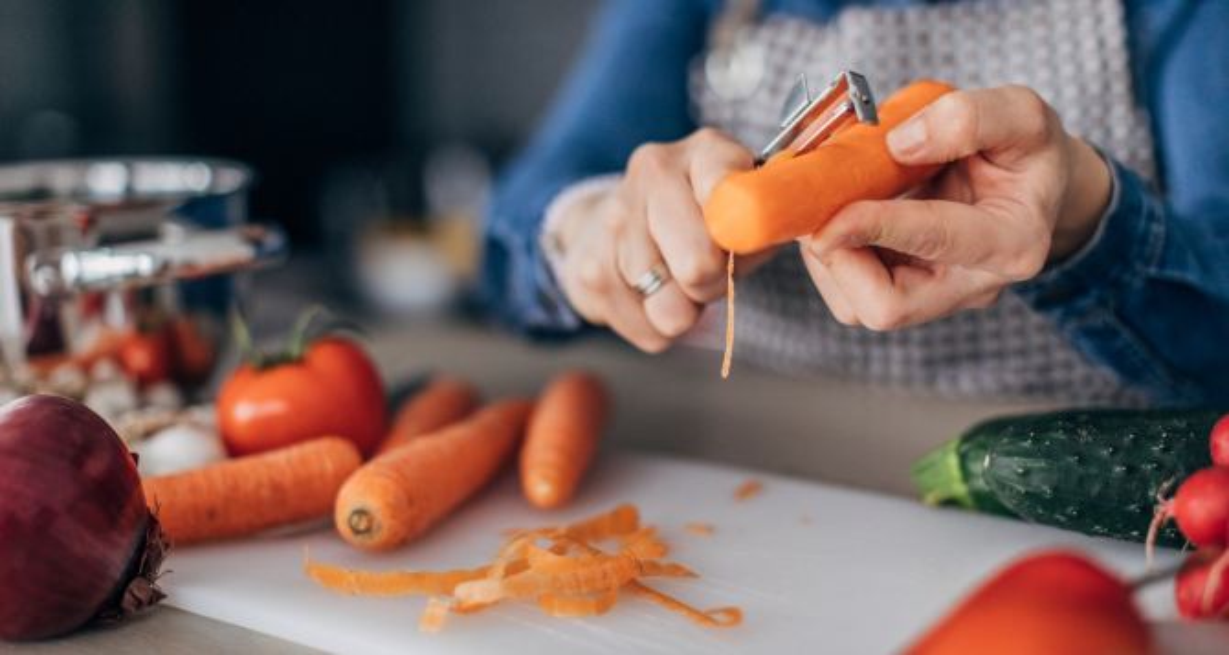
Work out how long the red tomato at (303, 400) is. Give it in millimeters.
81 mm.
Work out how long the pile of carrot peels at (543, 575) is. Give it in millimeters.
180 mm.
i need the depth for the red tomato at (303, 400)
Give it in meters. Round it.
About 0.88 m.
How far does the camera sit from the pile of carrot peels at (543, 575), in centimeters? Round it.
That's 75 cm.
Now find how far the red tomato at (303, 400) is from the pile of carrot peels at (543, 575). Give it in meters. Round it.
About 0.19 m apart.
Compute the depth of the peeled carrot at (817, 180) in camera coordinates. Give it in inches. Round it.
Around 28 in.
